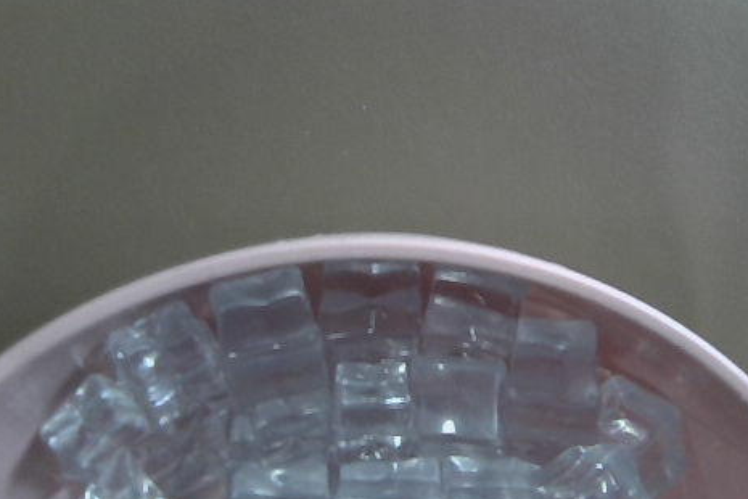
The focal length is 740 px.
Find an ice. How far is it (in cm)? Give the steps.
Position in the image: (102, 419)
Opposite edges: (56, 456), (130, 393)
Size in the image = sqrt((130 - 56)^2 + (456 - 393)^2) = 97 px
Physical size: about 2.2 cm
Distance from the camera = focal length * physical size / size in the image = 740 * 2.2 / 97 = 16.8 cm
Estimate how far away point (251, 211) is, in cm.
21.8
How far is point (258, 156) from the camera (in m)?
0.216
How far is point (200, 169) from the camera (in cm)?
21.5
